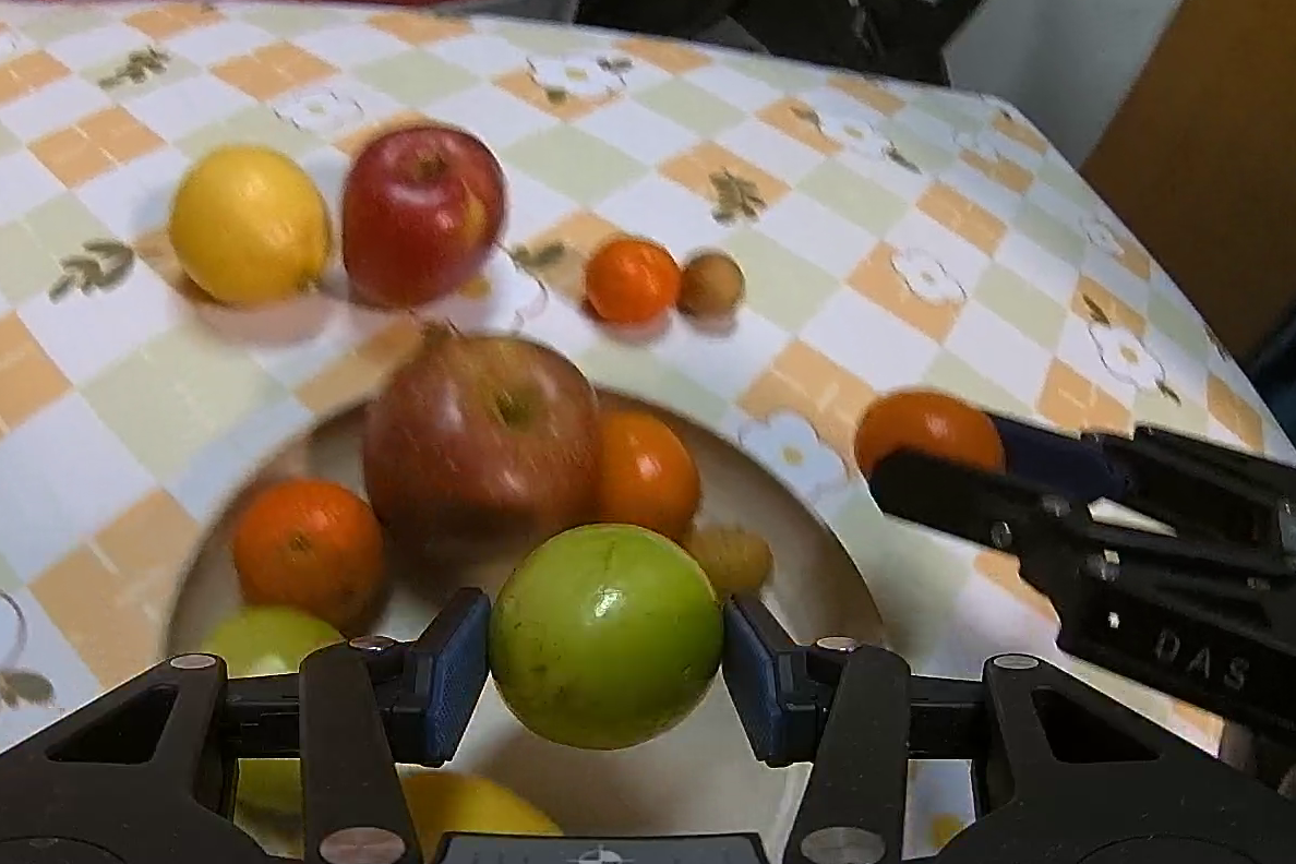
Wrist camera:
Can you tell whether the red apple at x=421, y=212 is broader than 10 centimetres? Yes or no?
no
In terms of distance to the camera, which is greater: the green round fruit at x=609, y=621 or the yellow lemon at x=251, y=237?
the yellow lemon
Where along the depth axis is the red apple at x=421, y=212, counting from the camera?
~26.0 centimetres
